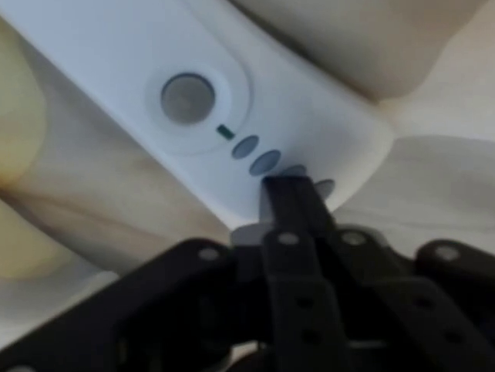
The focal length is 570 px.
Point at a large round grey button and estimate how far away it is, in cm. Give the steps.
Position in the image: (188, 98)
Edges: (160, 99), (214, 99)
Size in pixels = 214 - 160 = 54 px
Real size ~ 1.5 cm
Distance = focal length * real size / size in pixels = 570 * 1.5 / 54 = 15.8 cm
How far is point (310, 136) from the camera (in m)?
0.16
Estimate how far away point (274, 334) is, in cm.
8.9
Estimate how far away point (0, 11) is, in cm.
15.3
